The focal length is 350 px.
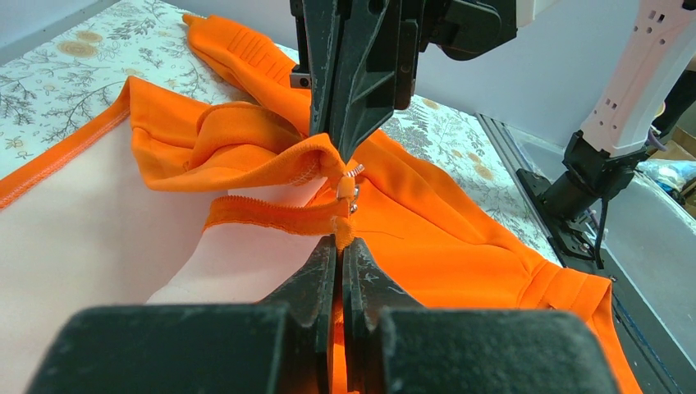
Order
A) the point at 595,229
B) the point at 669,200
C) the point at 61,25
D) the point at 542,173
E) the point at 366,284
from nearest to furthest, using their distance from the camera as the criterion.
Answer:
1. the point at 366,284
2. the point at 61,25
3. the point at 595,229
4. the point at 542,173
5. the point at 669,200

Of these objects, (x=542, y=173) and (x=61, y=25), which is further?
(x=542, y=173)

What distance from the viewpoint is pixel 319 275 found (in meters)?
0.097

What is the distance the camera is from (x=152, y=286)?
25.8 centimetres

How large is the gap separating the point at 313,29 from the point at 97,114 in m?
0.315

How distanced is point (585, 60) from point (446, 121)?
33.7cm

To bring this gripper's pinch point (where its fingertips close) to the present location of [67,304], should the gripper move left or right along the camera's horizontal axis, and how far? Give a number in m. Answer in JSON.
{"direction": "left", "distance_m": 0.183}

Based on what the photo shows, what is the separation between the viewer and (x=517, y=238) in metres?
0.447

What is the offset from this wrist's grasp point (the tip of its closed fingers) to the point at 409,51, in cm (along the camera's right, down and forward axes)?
(3.6, -10.2, 4.8)

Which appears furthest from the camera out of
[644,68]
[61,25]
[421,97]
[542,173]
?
[421,97]

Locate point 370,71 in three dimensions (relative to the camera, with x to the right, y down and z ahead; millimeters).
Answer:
(11, -71, 195)

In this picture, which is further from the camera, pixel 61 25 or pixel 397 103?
pixel 61 25

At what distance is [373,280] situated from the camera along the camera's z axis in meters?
0.094

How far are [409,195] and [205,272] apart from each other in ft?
0.958

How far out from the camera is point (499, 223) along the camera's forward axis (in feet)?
1.653

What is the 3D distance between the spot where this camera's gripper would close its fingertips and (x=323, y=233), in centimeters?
1.0

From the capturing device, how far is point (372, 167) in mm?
413

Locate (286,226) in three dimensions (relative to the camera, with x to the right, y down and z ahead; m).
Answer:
(-0.029, 0.012, 0.164)

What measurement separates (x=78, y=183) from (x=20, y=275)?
0.091m

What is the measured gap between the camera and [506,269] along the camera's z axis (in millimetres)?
391

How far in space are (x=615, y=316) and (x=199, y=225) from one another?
1.661ft

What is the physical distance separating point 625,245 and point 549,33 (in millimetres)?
428

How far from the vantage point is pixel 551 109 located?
81.1 cm

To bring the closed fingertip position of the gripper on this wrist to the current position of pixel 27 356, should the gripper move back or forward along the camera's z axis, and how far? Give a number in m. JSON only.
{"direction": "forward", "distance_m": 0.053}

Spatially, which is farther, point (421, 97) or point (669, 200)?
point (669, 200)

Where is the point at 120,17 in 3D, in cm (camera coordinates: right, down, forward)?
(-34.3, -27.3, 52.0)

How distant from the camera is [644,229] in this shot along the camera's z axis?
26.56 inches
